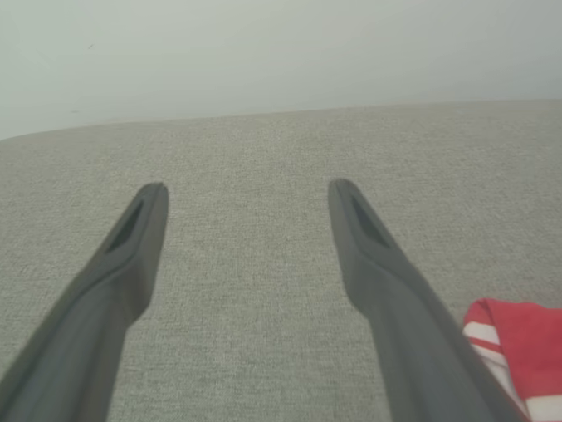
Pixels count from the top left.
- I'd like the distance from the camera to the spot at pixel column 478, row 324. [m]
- 0.210 m
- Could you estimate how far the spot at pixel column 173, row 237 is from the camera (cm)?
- 28.8 cm
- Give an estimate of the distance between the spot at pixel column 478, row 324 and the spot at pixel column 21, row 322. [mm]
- 255 mm
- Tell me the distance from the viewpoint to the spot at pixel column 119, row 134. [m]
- 0.443 m
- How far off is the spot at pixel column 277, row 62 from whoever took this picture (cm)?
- 62.2 cm
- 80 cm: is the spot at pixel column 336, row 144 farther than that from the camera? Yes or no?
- No
